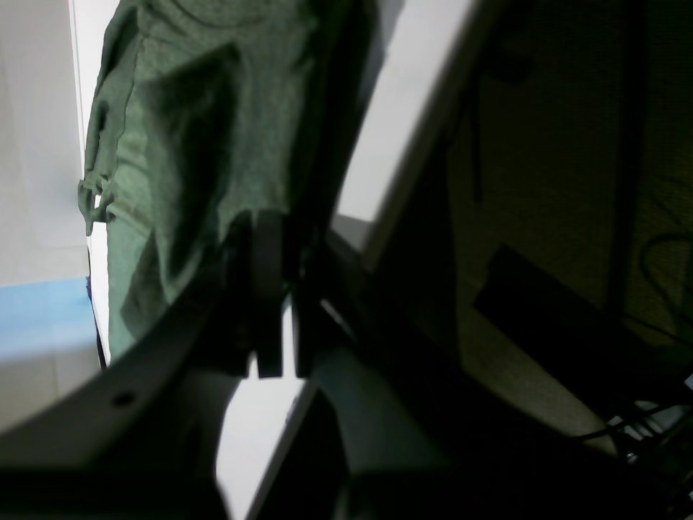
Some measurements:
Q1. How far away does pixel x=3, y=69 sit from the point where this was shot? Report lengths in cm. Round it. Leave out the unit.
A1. 58

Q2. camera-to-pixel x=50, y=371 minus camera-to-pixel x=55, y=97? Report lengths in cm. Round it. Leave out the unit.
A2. 19

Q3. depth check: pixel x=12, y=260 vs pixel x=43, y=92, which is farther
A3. pixel x=12, y=260

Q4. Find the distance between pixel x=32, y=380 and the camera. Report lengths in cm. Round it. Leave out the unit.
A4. 81

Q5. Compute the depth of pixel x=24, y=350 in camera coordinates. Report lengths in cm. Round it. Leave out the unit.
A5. 83

